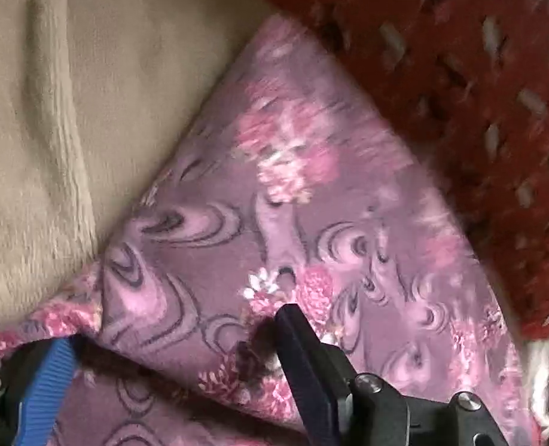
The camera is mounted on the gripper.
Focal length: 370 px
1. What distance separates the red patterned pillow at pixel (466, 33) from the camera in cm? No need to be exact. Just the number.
29
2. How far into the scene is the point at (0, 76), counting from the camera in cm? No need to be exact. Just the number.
11
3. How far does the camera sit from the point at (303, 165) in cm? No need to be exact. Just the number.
17
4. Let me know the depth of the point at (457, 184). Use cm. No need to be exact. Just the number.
43
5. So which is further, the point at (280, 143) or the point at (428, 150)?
point at (428, 150)
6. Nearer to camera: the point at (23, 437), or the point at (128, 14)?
point at (23, 437)
